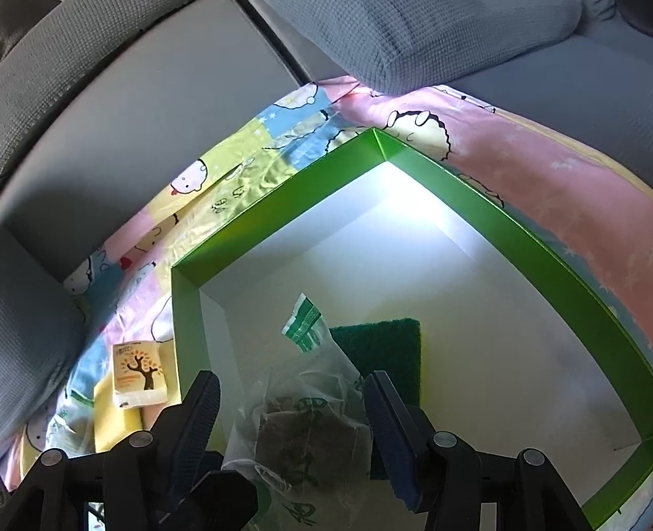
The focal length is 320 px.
| the green-and-yellow scouring sponge near <383, 351> distance from the spot at <129, 200> | 528 millimetres. |
| camera range to the spot at <429, 146> | 346 millimetres. |
| closer one (the green-and-yellow scouring sponge near <383, 351>, the spot at <165, 527>) | The spot at <165, 527>. |
